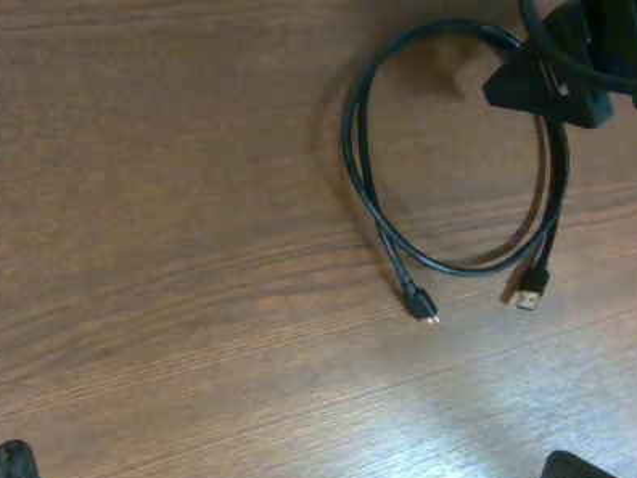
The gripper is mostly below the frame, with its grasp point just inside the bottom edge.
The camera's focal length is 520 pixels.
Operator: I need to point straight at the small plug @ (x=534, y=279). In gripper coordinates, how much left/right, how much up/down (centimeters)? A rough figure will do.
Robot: right by 17cm / down by 8cm
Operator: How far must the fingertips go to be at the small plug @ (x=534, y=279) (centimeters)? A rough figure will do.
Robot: about 32cm
